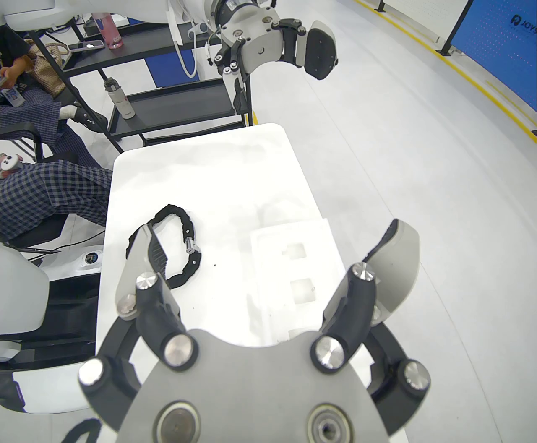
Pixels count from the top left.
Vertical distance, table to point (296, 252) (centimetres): 3
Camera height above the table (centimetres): 50
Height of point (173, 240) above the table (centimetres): 0
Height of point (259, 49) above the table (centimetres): 38
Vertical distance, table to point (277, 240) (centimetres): 3
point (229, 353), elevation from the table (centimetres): 43
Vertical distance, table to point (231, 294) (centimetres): 0
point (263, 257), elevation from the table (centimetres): 3
